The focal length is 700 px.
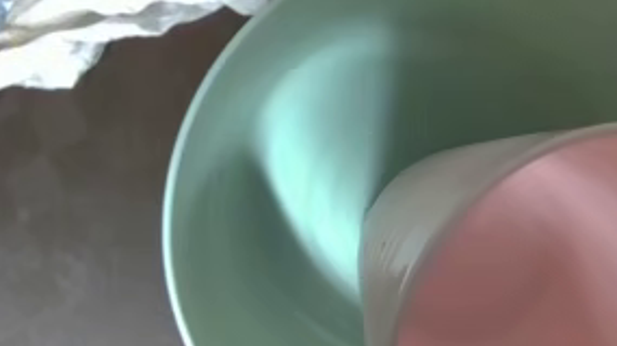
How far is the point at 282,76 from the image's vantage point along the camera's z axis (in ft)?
0.584

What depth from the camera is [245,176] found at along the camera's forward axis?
0.180m

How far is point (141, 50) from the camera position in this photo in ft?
0.603

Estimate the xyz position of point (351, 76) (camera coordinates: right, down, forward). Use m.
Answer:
(0.012, -0.025, 0.186)

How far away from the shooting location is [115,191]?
186 millimetres

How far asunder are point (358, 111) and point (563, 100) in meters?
0.055

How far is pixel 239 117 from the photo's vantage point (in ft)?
0.570

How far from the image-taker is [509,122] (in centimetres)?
18.9

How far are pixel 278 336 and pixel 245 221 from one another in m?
0.031

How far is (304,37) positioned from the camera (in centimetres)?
17.5

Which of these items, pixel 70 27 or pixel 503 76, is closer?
pixel 70 27

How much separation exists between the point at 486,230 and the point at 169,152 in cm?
8.4

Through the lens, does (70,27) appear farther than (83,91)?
No

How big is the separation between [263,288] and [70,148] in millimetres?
61

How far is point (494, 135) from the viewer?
189 millimetres

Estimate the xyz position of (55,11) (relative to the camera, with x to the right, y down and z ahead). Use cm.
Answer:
(-5.4, -3.4, 15.4)

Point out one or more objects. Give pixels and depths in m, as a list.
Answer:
- mint-green bowl (299, 204): 0.187 m
